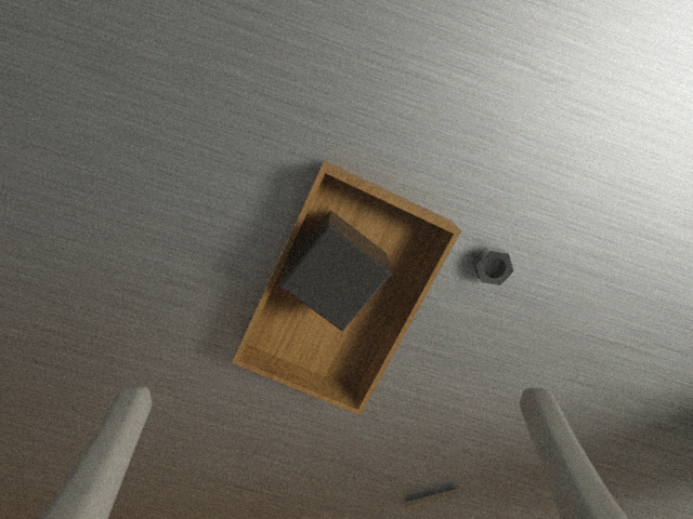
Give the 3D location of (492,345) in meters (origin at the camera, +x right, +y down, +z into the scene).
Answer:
(0.075, 0.044, 0.272)

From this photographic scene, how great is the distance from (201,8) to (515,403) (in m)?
0.245

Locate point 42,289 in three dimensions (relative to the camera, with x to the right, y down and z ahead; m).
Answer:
(-0.149, 0.015, 0.261)

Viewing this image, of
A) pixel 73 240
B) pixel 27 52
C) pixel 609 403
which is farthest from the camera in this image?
pixel 609 403

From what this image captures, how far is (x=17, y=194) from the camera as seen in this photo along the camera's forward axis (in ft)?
0.812

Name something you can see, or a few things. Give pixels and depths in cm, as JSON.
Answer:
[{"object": "tray", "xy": [380, 325], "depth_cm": 26.5}, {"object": "block", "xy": [336, 270], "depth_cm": 22.1}, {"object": "nut", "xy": [499, 273], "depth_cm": 25.6}]

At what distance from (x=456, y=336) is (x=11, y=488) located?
0.258m

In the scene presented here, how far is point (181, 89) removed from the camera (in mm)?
235

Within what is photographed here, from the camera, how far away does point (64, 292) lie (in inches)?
10.30

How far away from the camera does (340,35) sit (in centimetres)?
22.9

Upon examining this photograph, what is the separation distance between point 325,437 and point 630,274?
177 mm

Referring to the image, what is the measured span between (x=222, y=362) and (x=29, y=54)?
16.6 cm

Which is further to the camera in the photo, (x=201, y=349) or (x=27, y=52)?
(x=201, y=349)

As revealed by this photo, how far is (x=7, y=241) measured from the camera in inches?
10.00

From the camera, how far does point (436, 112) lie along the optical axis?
0.239 metres

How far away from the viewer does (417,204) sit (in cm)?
24.9

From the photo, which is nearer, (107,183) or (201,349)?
(107,183)

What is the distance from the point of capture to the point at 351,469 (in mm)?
293
